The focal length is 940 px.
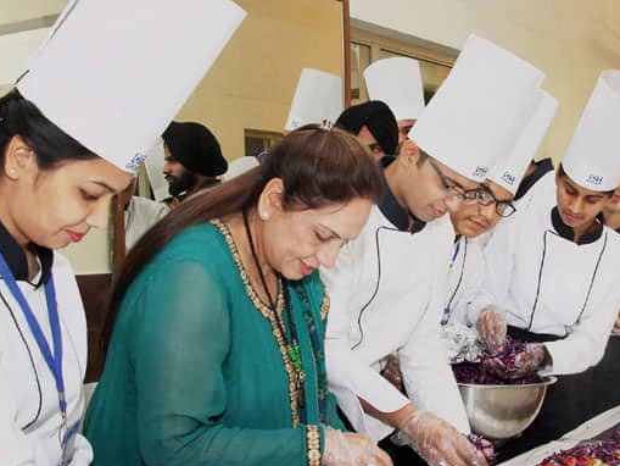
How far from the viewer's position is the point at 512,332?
3096 millimetres

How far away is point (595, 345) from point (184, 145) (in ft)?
4.67

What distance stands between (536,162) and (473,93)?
7.83 ft

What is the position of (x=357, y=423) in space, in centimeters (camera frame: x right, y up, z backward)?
(11, -45, -219)

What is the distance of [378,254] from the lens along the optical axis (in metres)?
2.26

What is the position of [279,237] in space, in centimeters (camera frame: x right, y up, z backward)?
(-5, -1, -158)

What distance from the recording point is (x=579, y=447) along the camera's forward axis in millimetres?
2201

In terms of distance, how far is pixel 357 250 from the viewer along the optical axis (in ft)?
7.20

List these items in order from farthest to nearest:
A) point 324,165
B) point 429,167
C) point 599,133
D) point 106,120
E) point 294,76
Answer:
point 294,76 → point 599,133 → point 429,167 → point 324,165 → point 106,120

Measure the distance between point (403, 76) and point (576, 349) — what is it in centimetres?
151

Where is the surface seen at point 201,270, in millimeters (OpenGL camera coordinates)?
(-168, -58, -1485)

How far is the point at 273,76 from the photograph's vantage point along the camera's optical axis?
341 cm

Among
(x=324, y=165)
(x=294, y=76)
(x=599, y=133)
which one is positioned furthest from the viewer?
(x=294, y=76)

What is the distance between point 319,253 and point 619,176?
1685 mm

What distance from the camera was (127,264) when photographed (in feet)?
5.38

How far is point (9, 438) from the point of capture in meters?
1.13

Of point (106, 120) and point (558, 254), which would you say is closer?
point (106, 120)

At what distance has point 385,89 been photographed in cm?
381

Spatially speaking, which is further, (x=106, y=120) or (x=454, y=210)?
(x=454, y=210)

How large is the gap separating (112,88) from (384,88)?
2591 mm

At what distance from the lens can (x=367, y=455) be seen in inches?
59.4

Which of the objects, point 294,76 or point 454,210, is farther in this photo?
point 294,76

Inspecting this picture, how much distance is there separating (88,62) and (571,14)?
17.1 ft
